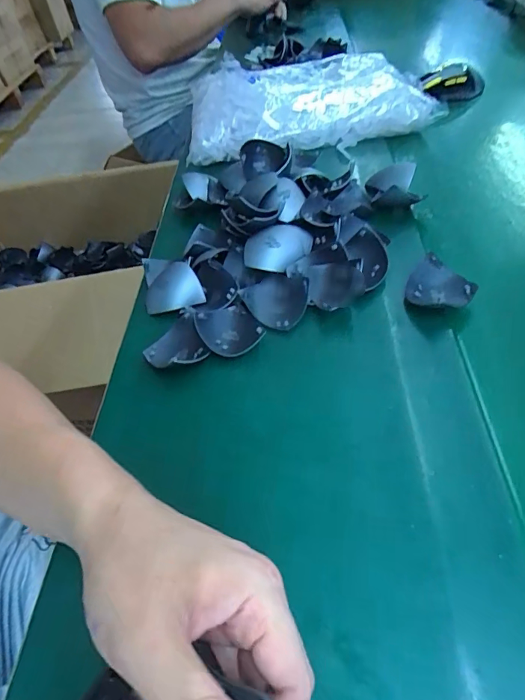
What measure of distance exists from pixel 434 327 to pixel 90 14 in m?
1.186

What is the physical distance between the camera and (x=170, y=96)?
3.225 ft

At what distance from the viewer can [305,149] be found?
59.9 cm

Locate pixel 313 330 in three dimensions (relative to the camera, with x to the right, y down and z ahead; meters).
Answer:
(0.046, -0.018, 0.381)

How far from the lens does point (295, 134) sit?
587 mm

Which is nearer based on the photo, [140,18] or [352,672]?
[352,672]

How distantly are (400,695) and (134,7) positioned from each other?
117.1cm

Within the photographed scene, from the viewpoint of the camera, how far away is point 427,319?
0.377 m

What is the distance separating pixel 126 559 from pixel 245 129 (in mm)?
579

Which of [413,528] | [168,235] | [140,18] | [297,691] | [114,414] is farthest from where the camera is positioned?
[140,18]

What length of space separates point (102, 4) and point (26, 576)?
1.153 meters

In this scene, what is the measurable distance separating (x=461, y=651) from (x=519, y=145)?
0.594 metres

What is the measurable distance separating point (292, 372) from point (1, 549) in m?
0.296

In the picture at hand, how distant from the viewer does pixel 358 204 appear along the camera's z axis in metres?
0.447

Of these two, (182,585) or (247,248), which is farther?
(247,248)

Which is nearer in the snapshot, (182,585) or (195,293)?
(182,585)

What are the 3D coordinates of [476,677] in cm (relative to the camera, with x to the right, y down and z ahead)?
(10.8, 16.6, 21.6)

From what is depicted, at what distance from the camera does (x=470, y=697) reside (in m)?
0.211

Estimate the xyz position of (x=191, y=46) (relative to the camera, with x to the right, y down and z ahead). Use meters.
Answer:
(-0.142, -0.601, 0.848)

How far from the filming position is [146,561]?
0.607 ft

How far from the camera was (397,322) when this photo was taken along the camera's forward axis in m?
0.370

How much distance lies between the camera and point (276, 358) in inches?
14.67

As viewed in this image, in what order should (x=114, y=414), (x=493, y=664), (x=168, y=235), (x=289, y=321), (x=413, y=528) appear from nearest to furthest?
(x=493, y=664) < (x=413, y=528) < (x=114, y=414) < (x=289, y=321) < (x=168, y=235)
